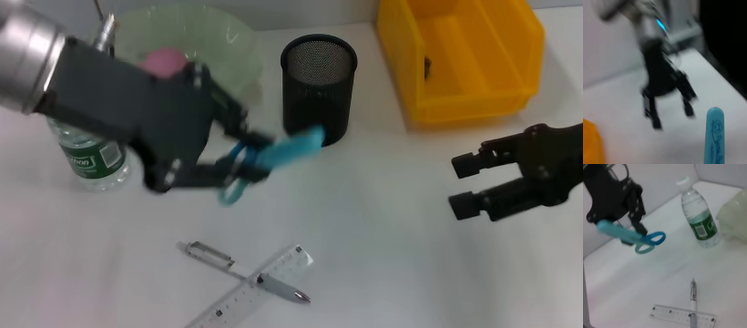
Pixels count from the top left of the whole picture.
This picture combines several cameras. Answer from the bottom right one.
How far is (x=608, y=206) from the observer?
14.53 inches

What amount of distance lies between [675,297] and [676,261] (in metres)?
0.121

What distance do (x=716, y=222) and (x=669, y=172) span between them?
1.243 ft

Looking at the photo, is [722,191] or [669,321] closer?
[669,321]

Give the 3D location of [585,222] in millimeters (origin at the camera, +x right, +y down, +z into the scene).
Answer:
(-303, -88, 814)

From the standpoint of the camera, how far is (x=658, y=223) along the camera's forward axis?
787 mm

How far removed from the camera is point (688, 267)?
0.509 m

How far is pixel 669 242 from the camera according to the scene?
0.644 m

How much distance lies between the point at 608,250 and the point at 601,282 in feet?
0.605

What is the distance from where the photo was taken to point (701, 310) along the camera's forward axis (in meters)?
0.394

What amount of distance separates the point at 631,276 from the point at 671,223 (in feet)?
0.813

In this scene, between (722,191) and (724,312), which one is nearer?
(724,312)

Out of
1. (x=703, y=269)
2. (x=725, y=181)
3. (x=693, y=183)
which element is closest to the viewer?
(x=703, y=269)

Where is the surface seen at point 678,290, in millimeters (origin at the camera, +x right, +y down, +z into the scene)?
(30, 101, 464)

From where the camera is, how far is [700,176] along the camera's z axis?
903 millimetres

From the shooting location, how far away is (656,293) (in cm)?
49.0

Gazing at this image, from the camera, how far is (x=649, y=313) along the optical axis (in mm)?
452
